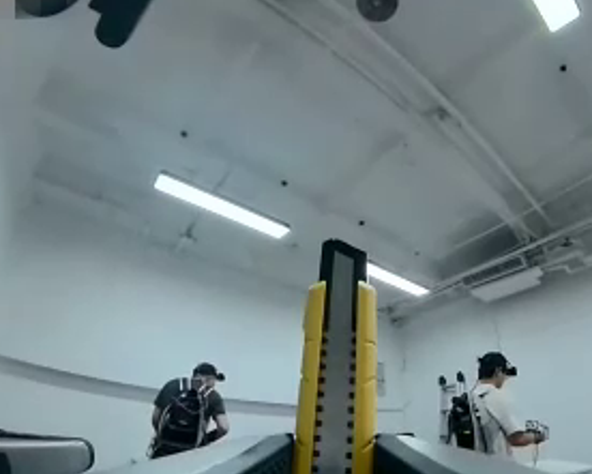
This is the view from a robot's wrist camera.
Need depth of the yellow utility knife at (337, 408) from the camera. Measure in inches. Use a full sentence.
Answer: The distance from the camera to the yellow utility knife at (337, 408) is 3.9 in.
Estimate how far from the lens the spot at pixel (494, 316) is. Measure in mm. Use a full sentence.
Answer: The camera sees the spot at pixel (494, 316) at a depth of 3538 mm.
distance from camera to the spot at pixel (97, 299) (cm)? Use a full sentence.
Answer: Measured from the camera, the spot at pixel (97, 299) is 288.2 cm away.
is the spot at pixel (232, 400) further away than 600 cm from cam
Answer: no
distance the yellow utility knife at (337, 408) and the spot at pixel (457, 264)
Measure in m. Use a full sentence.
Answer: Between the yellow utility knife at (337, 408) and the spot at pixel (457, 264), the distance is 4.387 m.
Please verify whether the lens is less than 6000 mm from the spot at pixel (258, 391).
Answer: yes
